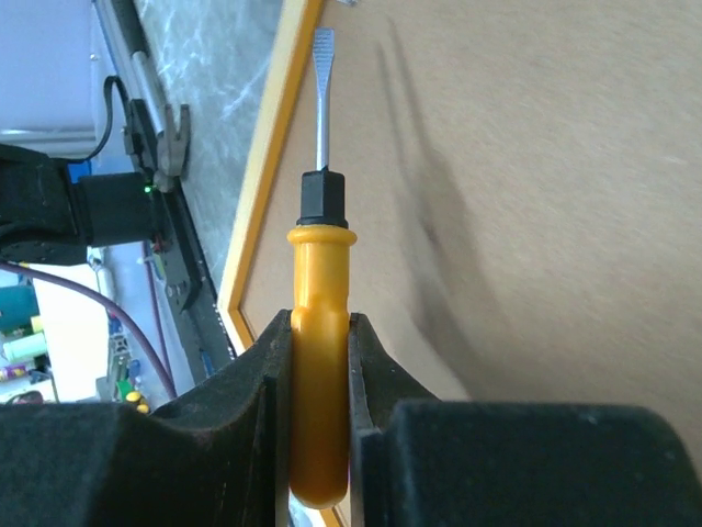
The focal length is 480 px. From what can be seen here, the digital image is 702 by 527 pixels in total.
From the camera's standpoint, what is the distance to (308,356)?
118 millimetres

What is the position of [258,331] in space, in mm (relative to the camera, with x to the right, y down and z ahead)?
(-60, 43, 304)

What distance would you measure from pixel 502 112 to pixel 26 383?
2.599 m

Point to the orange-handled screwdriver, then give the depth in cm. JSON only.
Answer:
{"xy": [320, 273], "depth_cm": 12.3}

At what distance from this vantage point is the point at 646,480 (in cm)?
3.1

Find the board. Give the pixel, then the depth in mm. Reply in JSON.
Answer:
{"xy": [582, 219], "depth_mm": 115}

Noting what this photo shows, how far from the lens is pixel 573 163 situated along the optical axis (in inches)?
4.54

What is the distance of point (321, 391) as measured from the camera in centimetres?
11.5

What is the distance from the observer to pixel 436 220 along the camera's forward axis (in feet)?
0.517

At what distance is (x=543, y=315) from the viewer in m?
0.129

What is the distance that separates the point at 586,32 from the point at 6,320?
8.755 feet

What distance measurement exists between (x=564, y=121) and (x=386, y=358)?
7.1cm

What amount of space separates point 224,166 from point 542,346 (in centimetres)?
23.7

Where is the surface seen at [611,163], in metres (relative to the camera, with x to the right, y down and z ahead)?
(0.059, -0.023, 0.108)

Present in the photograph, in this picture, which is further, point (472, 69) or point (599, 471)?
point (472, 69)

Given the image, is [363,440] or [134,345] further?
[134,345]

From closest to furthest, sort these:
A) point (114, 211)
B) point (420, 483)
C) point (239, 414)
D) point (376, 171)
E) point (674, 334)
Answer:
point (420, 483) < point (239, 414) < point (674, 334) < point (376, 171) < point (114, 211)

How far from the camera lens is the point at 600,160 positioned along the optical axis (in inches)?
4.33

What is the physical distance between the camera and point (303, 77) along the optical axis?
0.209 m
